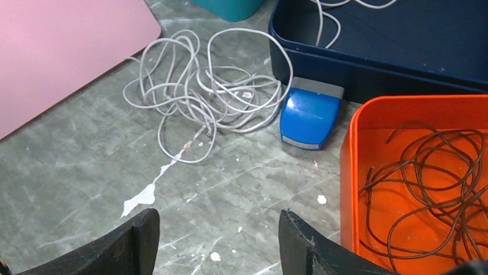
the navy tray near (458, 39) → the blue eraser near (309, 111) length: 5.7 inches.
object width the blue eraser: 1.7 inches.
